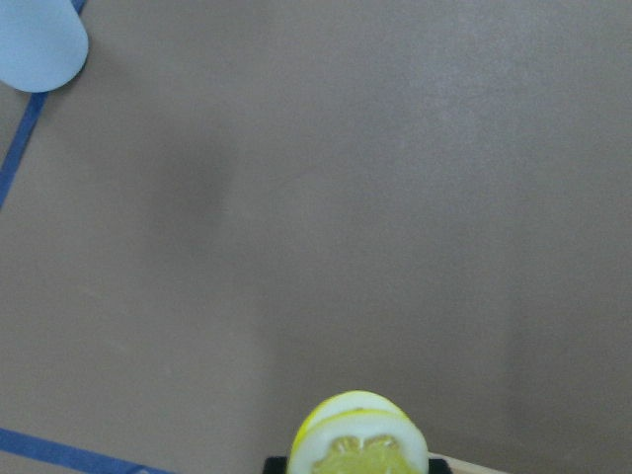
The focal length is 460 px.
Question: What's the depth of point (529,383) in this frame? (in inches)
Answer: around 9.4 in

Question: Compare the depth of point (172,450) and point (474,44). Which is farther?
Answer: point (474,44)

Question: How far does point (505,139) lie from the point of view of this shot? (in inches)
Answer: around 10.6 in

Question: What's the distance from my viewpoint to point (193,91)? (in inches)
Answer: around 11.0 in

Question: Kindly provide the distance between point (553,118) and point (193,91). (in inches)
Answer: around 8.6 in

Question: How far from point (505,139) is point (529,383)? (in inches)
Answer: around 5.4 in

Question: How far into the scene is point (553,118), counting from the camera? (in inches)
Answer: around 10.7 in

